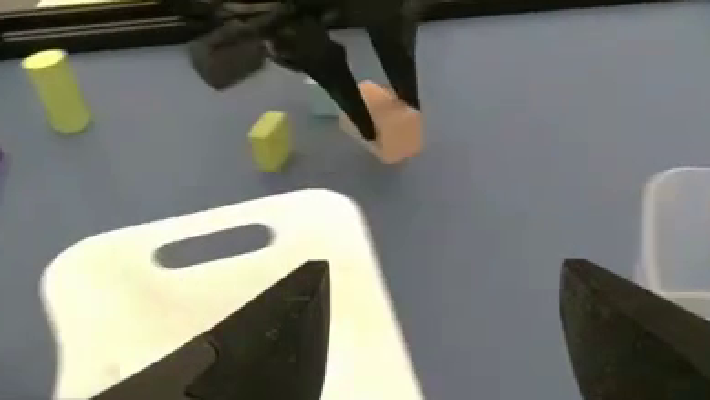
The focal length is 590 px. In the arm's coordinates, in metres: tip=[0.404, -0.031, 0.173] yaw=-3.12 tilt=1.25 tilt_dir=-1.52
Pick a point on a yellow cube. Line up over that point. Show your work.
Yellow cube: pixel (271, 139)
Where the gripper would land: below the image
Gap right in the image ≈ -0.101 m
Gap up in the image ≈ 0.257 m
Image right, in the arm's axes = (cos(yaw), sin(yaw)) = (cos(-3.12), sin(-3.12)) = (-1.000, -0.022)
Image up, in the arm's axes = (-sin(yaw), cos(yaw)) = (0.022, -1.000)
Move = gap right × image right + gap up × image up = -0.101 × (-1.000, -0.022) + 0.257 × (0.022, -1.000) = (0.107, -0.255) m
Goal = tip + move = (0.404, -0.031) + (0.107, -0.255) = (0.511, -0.286) m
Distance to move = √(0.107² + (-0.255)²) = 0.277 m
Lined up to begin with (within 0.02 m)? 0.277 ≥ 0.02, so no
